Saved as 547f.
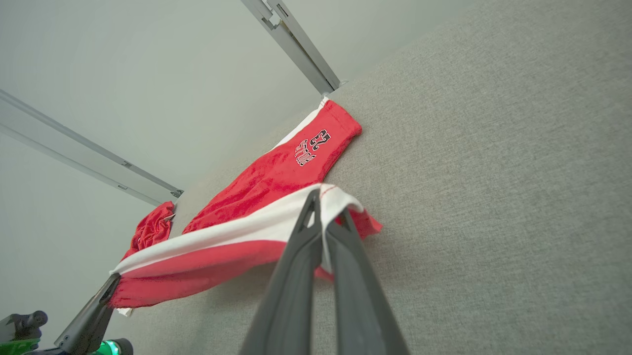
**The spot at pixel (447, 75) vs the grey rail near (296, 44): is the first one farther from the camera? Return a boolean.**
False

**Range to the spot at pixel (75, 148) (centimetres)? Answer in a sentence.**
The camera depth at the spot at pixel (75, 148) is 104.1 cm.

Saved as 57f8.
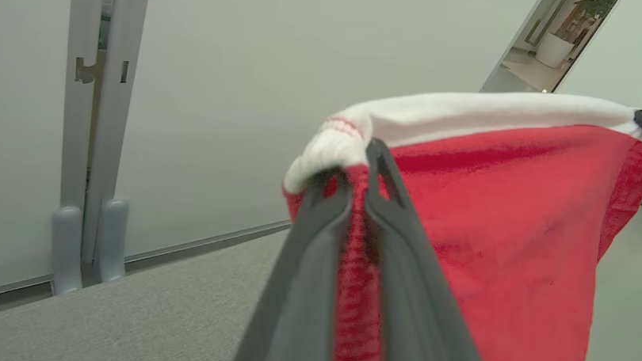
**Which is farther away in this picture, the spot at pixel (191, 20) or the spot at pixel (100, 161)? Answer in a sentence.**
Of the spot at pixel (191, 20) and the spot at pixel (100, 161), the more distant from the viewpoint is the spot at pixel (100, 161).

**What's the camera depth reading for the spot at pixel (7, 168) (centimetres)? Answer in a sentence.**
From where the picture was taken, the spot at pixel (7, 168) is about 54.1 cm away.

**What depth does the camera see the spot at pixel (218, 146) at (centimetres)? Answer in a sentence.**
Seen from the camera, the spot at pixel (218, 146) lies at a depth of 72.8 cm.

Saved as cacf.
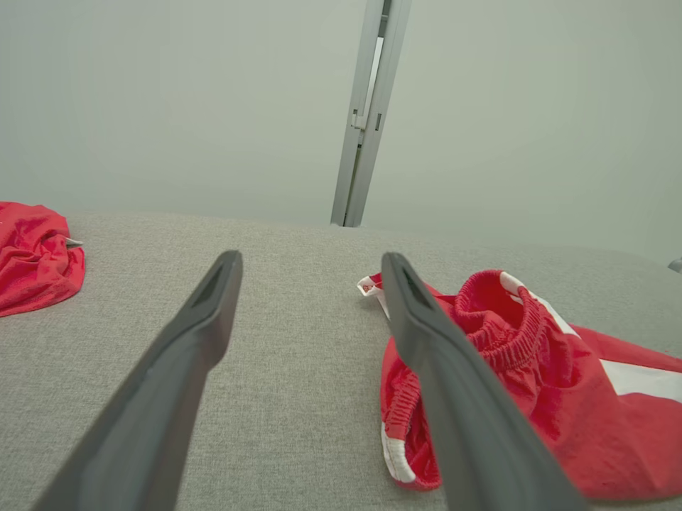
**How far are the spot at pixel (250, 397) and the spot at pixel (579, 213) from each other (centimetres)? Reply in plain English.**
Straight-line distance, the spot at pixel (250, 397) to the spot at pixel (579, 213): 97.3 cm.

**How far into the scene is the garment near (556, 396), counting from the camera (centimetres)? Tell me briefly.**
The camera depth at the garment near (556, 396) is 22.4 cm.

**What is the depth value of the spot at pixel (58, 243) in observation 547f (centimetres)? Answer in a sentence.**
The estimated depth of the spot at pixel (58, 243) in observation 547f from the camera is 89.7 cm.

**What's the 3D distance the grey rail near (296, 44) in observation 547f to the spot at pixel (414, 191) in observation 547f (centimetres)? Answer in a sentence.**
From the grey rail near (296, 44) in observation 547f to the spot at pixel (414, 191) in observation 547f it is 60.5 cm.

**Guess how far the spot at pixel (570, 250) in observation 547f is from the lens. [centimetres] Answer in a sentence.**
Along the camera's viewing axis, the spot at pixel (570, 250) in observation 547f is 14.2 cm out.

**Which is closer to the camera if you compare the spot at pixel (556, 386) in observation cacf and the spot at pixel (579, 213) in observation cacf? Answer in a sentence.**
Looking at the spot at pixel (556, 386) in observation cacf and the spot at pixel (579, 213) in observation cacf, the camera sits closer to the spot at pixel (556, 386) in observation cacf.

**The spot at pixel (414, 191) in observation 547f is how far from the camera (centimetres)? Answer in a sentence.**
The spot at pixel (414, 191) in observation 547f lies at roughly 22.4 cm from the camera.

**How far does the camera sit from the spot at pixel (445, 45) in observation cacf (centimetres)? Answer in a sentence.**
From the lens, the spot at pixel (445, 45) in observation cacf is about 68.2 cm away.

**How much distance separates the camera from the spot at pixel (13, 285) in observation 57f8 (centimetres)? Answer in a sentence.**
The depth of the spot at pixel (13, 285) in observation 57f8 is 68.8 cm.

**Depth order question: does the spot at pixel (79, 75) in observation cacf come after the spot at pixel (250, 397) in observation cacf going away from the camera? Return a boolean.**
True

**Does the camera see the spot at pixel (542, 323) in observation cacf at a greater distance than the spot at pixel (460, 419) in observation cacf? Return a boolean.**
True

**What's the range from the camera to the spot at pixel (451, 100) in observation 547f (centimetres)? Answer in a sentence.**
Measured from the camera, the spot at pixel (451, 100) in observation 547f is 25.3 cm away.

